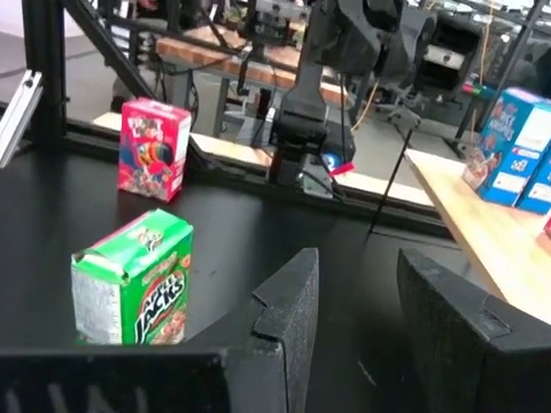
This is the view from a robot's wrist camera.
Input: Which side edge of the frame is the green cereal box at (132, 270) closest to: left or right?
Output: left
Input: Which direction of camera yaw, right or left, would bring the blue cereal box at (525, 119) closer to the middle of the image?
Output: right
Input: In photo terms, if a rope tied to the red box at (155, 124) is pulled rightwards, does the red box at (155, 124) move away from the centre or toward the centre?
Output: toward the centre
